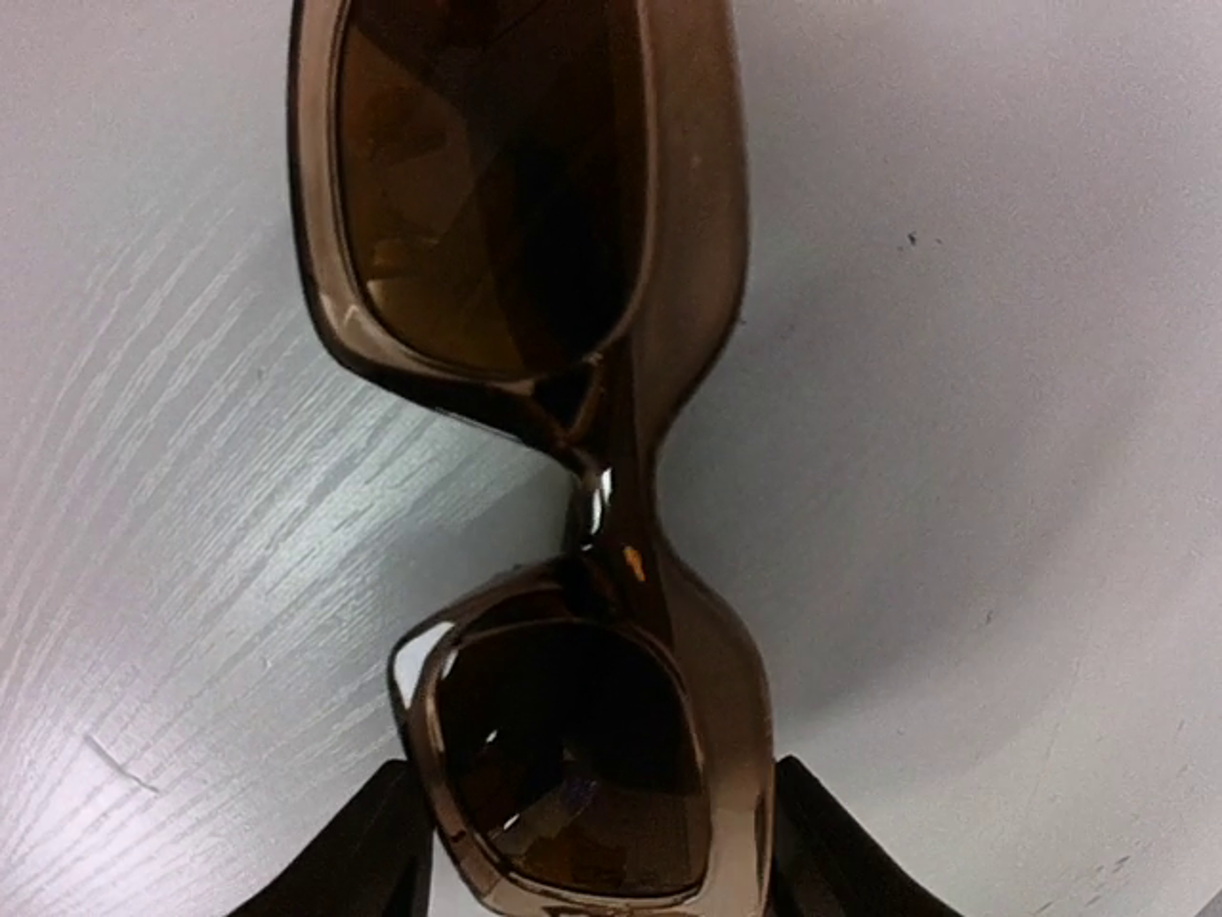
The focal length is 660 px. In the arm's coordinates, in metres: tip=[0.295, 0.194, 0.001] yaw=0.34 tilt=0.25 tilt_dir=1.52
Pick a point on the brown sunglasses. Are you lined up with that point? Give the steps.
Brown sunglasses: at (501, 191)
Spot straight below the gripper: (593, 794)
Error right in the image ≈ -0.009 m
Error up in the image ≈ 0.085 m
Image right, in the arm's axes = (cos(yaw), sin(yaw)) = (cos(0.34), sin(0.34)) = (0.943, 0.333)
Image up, in the arm's axes = (-sin(yaw), cos(yaw)) = (-0.333, 0.943)
Move = error right × image right + error up × image up = -0.009 × (0.943, 0.333) + 0.085 × (-0.333, 0.943) = (-0.037, 0.077) m
Target = tip + move = (0.295, 0.194) + (-0.037, 0.077) = (0.258, 0.271) m
Distance to move = √((-0.037)² + 0.077²) = 0.085 m
Lined up (within 0.02 m)? 0.085 ≥ 0.02, so no
